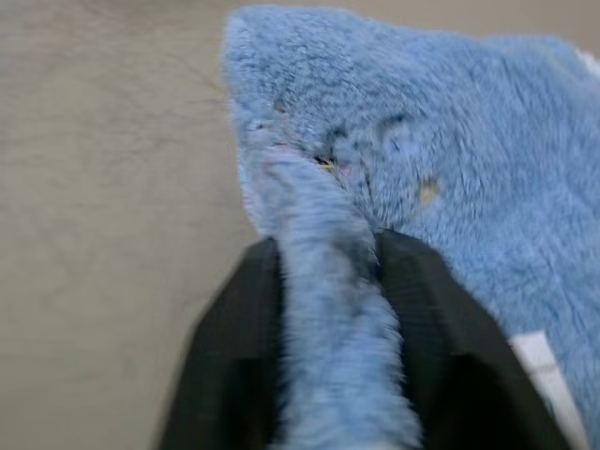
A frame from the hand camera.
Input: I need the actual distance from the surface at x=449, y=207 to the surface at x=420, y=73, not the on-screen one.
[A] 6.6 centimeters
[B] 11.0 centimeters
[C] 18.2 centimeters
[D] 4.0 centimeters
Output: D
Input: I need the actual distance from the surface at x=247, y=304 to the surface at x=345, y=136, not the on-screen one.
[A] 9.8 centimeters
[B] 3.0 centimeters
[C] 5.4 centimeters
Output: C
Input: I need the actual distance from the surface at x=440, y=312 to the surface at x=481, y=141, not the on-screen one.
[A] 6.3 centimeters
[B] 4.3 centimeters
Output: A
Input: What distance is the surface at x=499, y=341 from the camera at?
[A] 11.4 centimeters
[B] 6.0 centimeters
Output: B
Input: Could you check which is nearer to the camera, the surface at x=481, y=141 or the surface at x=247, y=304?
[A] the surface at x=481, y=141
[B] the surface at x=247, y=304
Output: B
